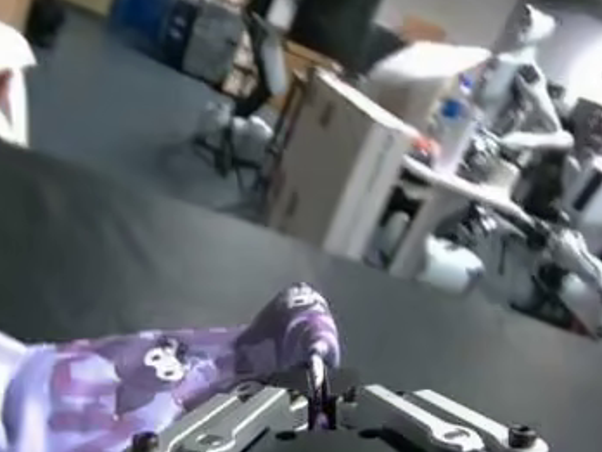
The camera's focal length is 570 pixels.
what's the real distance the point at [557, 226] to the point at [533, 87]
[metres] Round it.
Best guess: 1.2 meters.
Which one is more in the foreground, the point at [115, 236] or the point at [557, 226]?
The point at [115, 236] sits closer.
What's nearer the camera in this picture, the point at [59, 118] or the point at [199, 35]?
The nearer one is the point at [59, 118].
